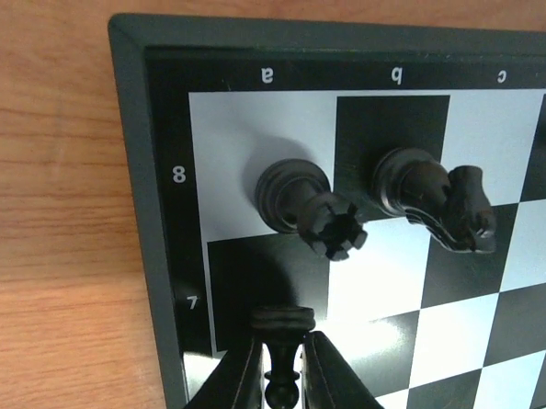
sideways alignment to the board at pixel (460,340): right by 6.0 centimeters
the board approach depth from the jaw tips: 2.3 centimeters
